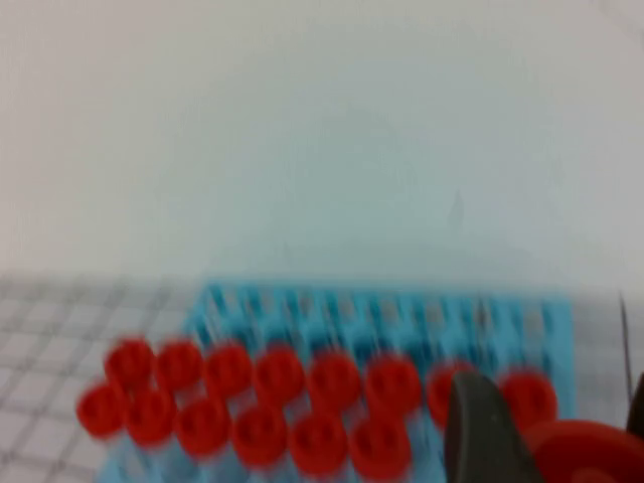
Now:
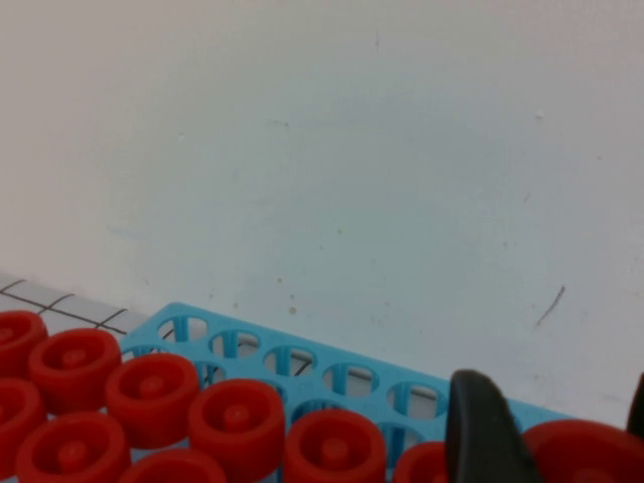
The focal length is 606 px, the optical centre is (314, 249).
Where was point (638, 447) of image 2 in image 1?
on the gripper
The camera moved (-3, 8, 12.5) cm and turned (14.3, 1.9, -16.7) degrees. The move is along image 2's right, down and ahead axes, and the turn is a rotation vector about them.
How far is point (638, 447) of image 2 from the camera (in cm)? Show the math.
Same point in image 1: it moves with the camera, so can't triangulate
Depth ≈ 11.1 cm
